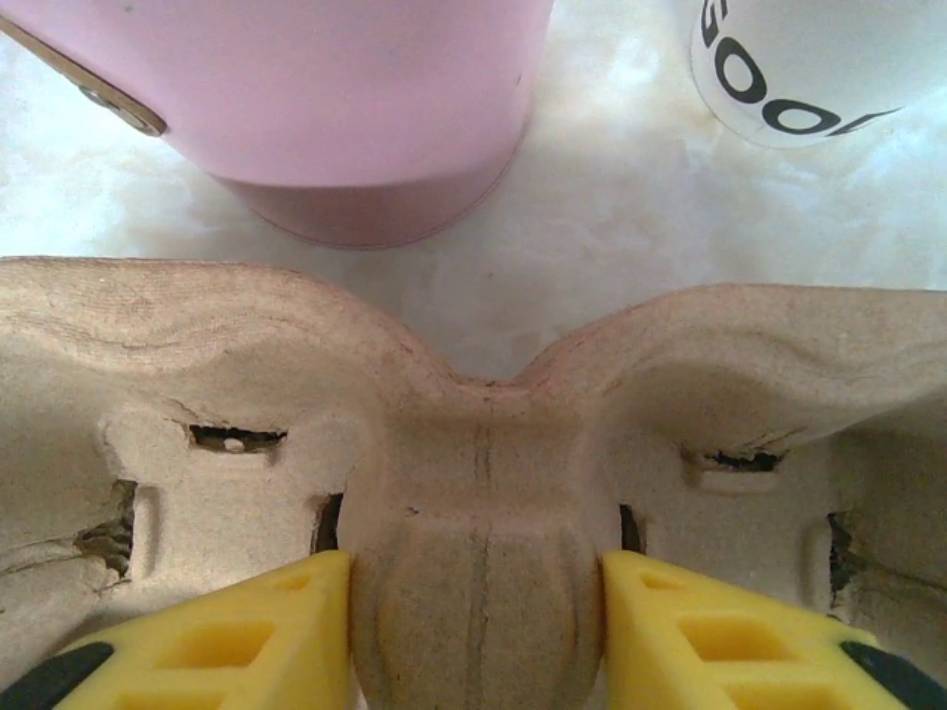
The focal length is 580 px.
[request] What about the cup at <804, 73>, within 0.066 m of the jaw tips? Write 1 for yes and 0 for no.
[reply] 0
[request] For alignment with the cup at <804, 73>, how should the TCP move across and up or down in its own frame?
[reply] 0.081 m to the right, 0.075 m up
